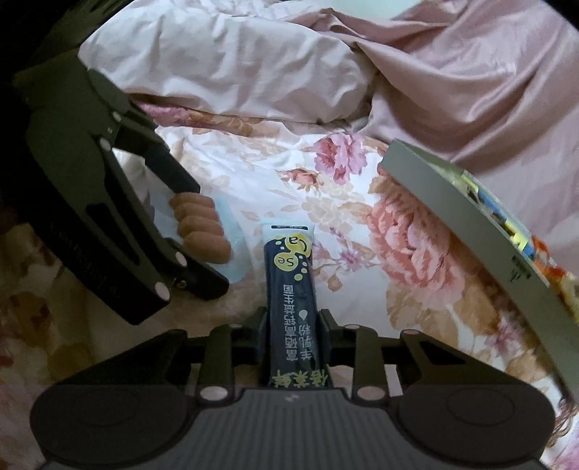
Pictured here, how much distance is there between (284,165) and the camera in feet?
1.06

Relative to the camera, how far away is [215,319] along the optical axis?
0.14 m

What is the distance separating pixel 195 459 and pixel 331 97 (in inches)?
18.40

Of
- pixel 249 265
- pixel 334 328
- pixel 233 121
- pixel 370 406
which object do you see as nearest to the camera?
pixel 370 406

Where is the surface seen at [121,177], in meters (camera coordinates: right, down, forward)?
(-0.069, -0.030, 0.088)

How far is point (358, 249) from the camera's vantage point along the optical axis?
25.2 cm

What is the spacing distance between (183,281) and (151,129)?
114 millimetres

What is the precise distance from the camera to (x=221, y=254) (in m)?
0.16

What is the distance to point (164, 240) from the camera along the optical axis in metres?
0.10

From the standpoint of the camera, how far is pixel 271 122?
1.202 feet

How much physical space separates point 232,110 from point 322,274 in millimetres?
257

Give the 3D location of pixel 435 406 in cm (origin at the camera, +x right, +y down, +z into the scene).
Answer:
(3.2, 3.5, 4.7)

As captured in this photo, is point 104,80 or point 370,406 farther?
point 104,80

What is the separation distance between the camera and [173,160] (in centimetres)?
17.1

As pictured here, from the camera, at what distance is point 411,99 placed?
377mm

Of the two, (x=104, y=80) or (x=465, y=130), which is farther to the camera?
(x=465, y=130)

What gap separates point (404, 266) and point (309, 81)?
0.30 metres

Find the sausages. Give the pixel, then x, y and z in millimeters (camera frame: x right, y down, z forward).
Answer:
(199,224), at (-57, -16, 155)
